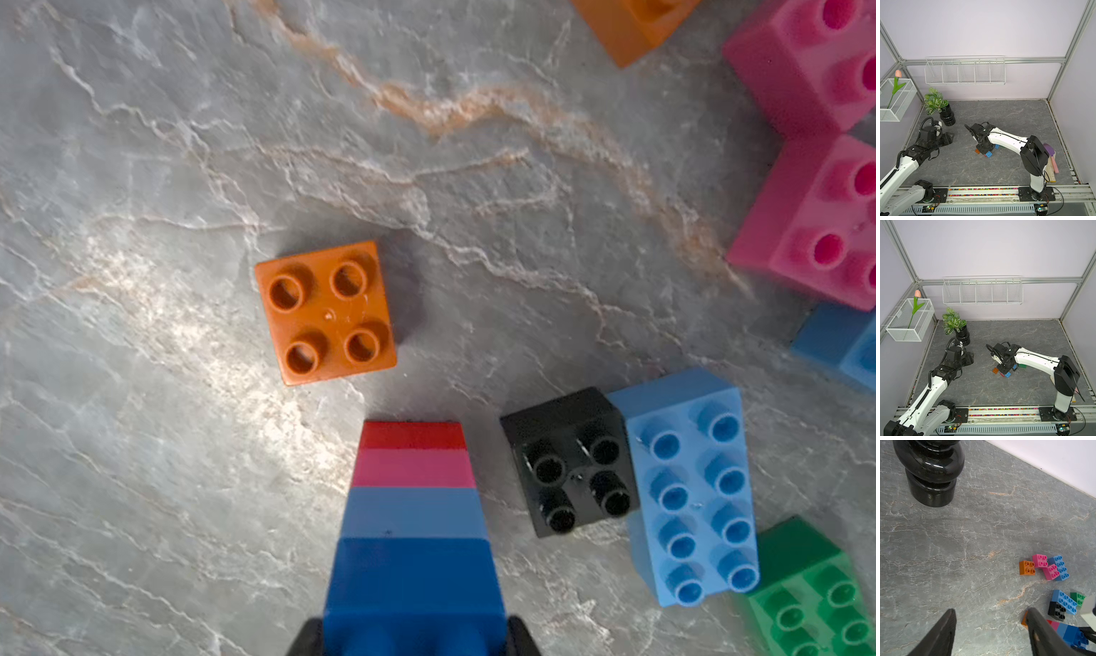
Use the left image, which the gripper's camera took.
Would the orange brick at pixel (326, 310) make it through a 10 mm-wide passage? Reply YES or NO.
NO

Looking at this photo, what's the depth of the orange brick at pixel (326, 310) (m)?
Seen from the camera, the orange brick at pixel (326, 310) lies at a depth of 0.123 m.

